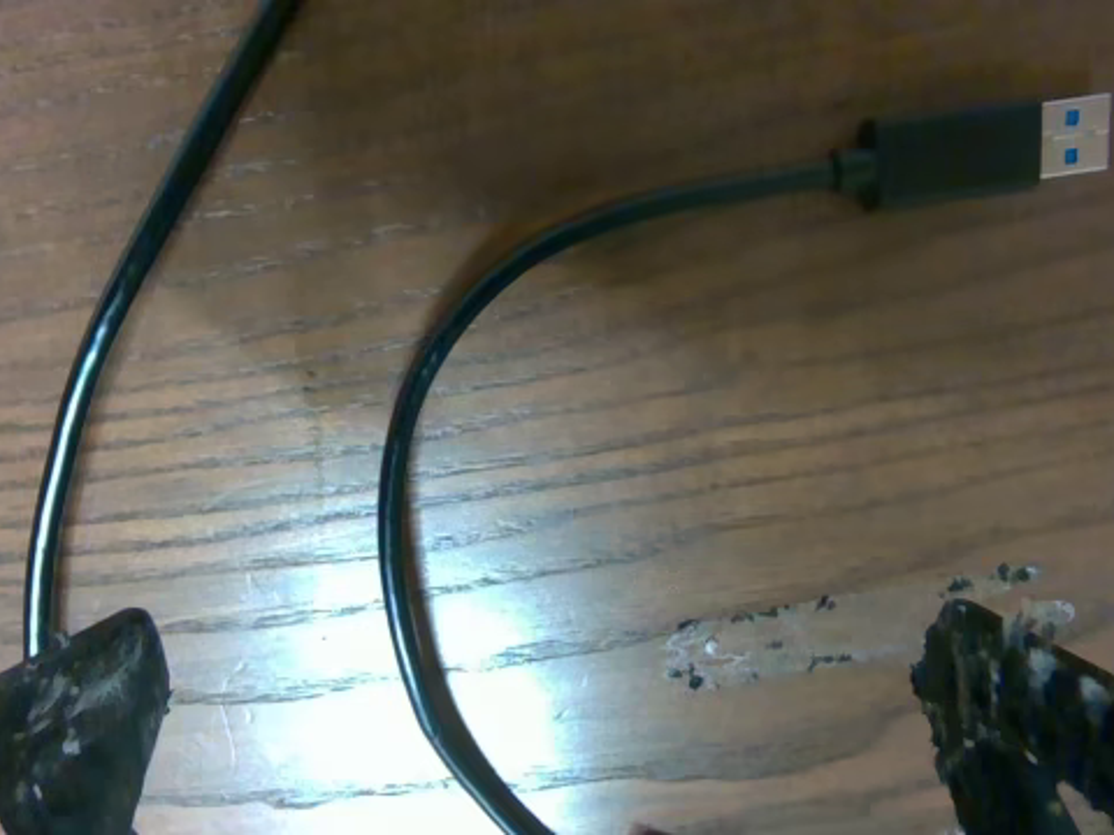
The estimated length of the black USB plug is 5cm.
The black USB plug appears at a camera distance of 12cm.
